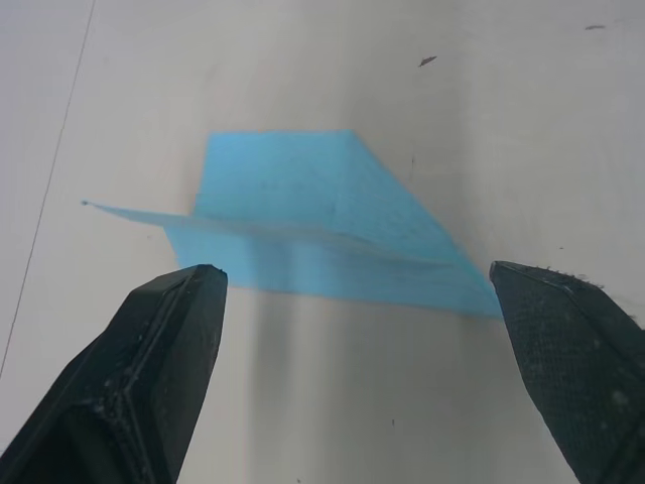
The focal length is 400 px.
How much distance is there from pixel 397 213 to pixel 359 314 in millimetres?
42

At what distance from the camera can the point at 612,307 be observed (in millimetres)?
69

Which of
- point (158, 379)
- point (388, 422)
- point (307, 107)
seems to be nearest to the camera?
point (158, 379)

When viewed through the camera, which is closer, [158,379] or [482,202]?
[158,379]

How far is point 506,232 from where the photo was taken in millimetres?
147

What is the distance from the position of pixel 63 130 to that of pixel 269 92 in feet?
0.487

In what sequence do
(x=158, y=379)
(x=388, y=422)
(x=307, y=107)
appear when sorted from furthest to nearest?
1. (x=307, y=107)
2. (x=388, y=422)
3. (x=158, y=379)

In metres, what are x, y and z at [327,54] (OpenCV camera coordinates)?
(0.002, -0.093, 0.197)

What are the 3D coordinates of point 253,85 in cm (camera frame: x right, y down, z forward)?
(-3.6, -8.1, 20.4)

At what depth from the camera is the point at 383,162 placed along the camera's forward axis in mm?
171

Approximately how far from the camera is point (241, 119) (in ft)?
0.652

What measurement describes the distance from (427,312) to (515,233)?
0.044 meters

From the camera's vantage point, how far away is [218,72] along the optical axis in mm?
214

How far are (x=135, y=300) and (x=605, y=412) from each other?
0.080 metres

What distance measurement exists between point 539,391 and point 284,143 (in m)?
0.142

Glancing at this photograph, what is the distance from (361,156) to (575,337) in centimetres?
11.9

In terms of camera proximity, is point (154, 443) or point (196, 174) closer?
point (154, 443)

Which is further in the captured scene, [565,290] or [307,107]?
[307,107]

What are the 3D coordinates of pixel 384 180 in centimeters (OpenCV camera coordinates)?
(2.6, -2.5, 16.5)

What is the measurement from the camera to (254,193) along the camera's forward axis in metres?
0.179

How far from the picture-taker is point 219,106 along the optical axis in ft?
0.678

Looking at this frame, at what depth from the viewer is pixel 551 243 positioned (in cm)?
14.2

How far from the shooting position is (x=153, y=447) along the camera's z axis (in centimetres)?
6.1
